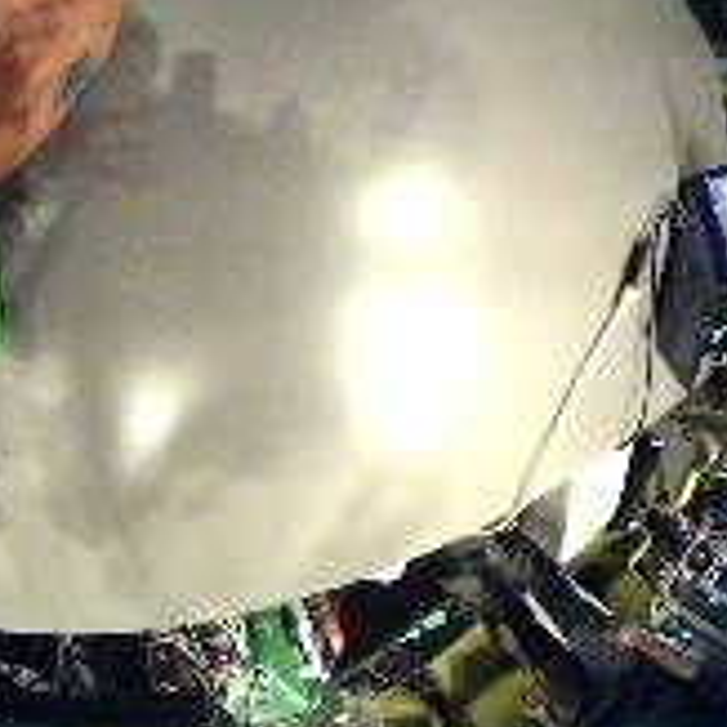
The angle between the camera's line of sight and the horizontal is 62 deg.
